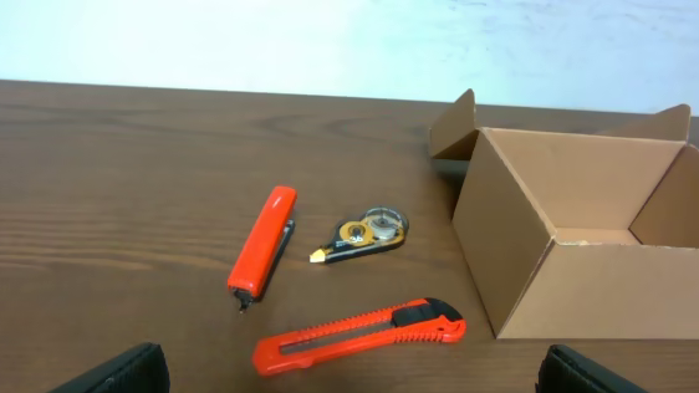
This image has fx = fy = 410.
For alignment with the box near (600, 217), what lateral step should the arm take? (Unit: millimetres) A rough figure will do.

Right 245 millimeters

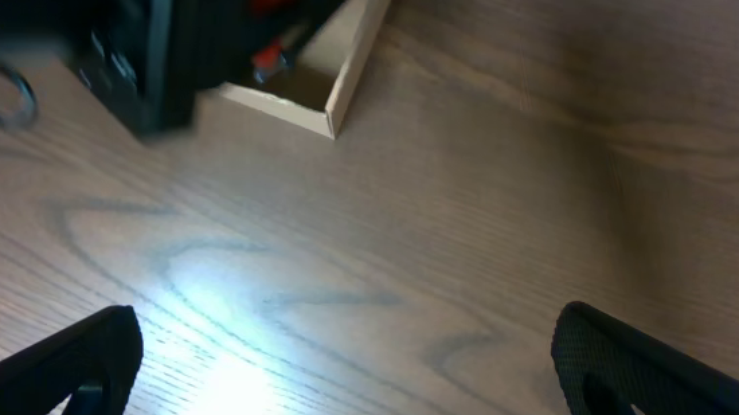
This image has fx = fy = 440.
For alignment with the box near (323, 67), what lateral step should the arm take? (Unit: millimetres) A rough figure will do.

Left 20 millimeters

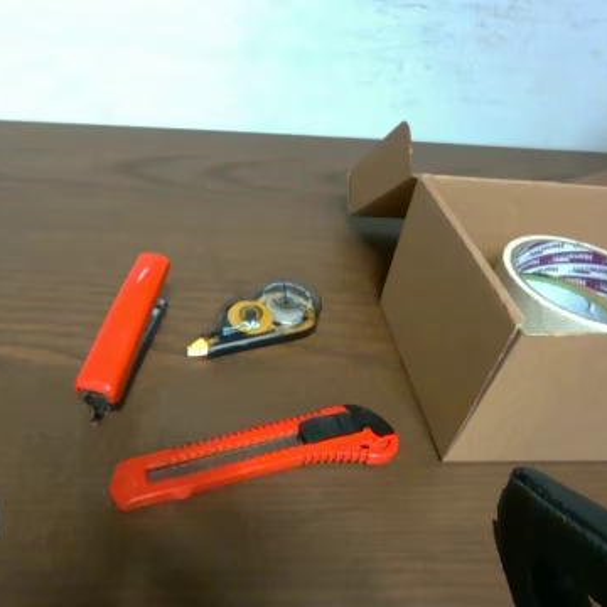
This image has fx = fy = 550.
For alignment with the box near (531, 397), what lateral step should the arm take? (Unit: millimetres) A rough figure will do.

Right 134 millimeters

